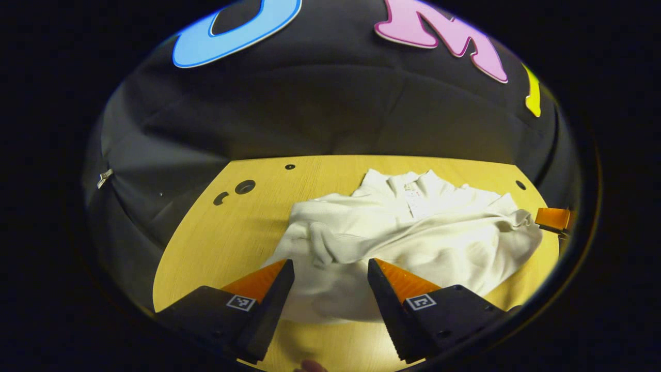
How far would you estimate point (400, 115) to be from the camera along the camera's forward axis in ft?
0.984

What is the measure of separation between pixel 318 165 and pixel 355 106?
183 millimetres

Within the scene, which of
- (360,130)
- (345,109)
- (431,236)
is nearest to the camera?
(431,236)

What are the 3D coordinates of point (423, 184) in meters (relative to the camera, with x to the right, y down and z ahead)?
(0.186, -0.011, 0.290)

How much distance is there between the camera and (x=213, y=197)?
339 millimetres

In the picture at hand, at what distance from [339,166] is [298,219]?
0.208 metres

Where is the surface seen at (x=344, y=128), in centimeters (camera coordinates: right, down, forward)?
(3.4, -15.5, 34.9)

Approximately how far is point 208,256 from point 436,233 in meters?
0.366

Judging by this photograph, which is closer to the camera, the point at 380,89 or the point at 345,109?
the point at 380,89

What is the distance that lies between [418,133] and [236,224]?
0.451 m

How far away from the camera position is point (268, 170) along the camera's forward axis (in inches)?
16.05

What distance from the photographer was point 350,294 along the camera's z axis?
0.141 meters

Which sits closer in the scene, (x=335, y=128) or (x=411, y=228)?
(x=411, y=228)

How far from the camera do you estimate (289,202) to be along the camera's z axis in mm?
310

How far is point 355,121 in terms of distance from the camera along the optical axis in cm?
32.8

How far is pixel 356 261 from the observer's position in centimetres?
17.4

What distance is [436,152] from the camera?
0.380m

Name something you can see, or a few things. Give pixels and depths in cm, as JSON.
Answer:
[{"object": "garment", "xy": [413, 232], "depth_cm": 19.8}]
